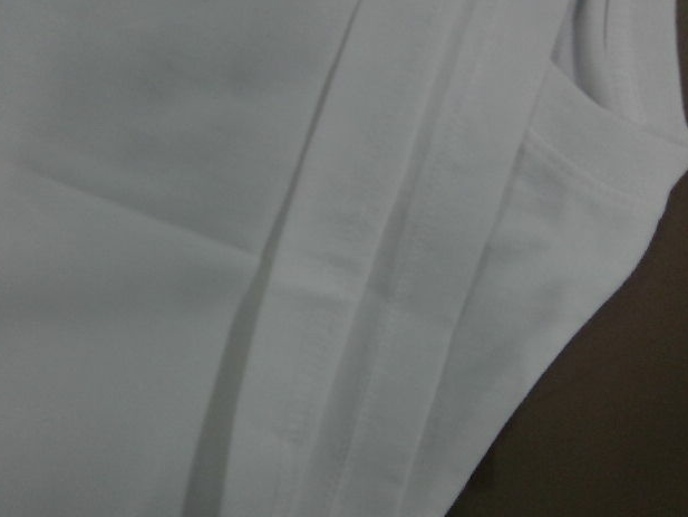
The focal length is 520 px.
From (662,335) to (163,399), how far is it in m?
0.165

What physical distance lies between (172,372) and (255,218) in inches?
1.97

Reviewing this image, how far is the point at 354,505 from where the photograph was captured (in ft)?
0.507

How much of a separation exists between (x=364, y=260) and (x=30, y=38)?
0.111m

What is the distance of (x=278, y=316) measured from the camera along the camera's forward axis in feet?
0.501

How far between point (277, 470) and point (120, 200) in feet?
0.294

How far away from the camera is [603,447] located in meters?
0.176

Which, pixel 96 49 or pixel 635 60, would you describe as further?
pixel 635 60

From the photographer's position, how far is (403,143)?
0.524ft

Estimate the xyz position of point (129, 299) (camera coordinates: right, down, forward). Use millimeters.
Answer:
(-60, 12, 145)

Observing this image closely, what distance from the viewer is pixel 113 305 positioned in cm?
14.5

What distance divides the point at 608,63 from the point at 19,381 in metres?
0.203

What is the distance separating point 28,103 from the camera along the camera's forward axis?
14.1 cm

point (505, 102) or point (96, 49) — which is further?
point (505, 102)

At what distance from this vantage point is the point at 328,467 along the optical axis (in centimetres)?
15.4

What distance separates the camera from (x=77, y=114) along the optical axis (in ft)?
0.468

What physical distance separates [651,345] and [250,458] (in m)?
0.139

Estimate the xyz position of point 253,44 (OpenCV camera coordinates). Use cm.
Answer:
(-2.6, -6.3, 15.1)

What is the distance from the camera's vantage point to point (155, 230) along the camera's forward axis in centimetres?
14.6

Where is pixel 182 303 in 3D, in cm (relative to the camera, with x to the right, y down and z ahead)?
(-4.6, 1.3, 14.8)

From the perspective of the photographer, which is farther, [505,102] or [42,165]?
[505,102]
